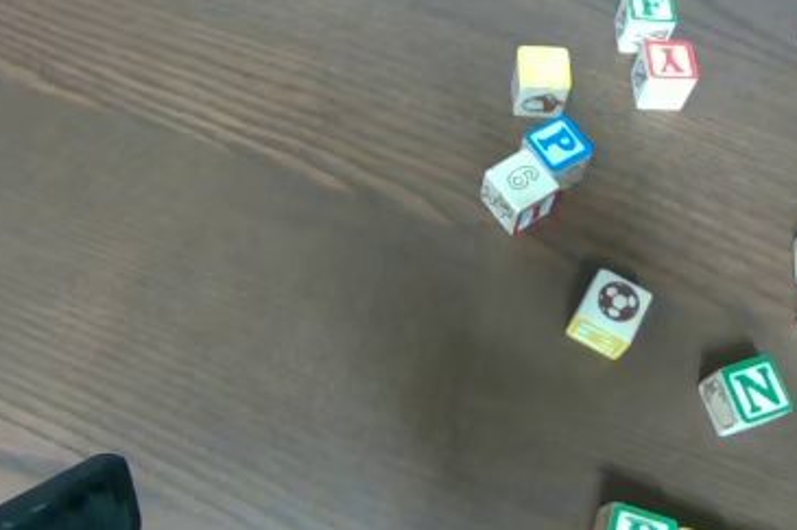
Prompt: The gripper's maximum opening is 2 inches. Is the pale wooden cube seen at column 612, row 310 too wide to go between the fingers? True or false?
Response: False.

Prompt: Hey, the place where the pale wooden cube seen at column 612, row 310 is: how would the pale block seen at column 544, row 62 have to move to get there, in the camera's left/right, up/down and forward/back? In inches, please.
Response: 1.1 right, then 5.5 down, then 2.6 back

